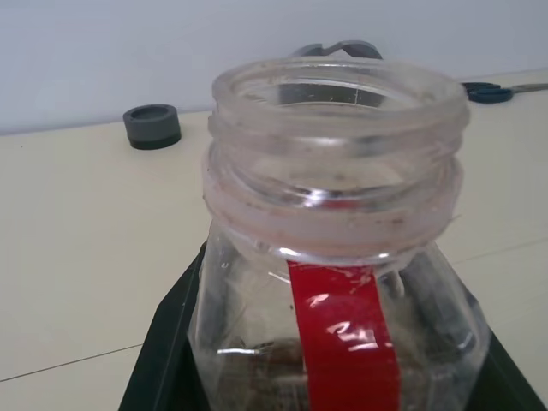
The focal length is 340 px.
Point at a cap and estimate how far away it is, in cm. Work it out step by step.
Pixel: (152, 128)
Edge pixels: (126, 132), (178, 121)
Apparent size = √((178 − 126)² + (132 − 121)²) = 53 px
True size ≈ 6.8 cm
Depth = focal length × true size / apparent size = 340 × 6.8 / 53 = 43.6 cm
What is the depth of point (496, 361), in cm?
6.7
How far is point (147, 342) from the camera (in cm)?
6.5
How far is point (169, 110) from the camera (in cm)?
42.3
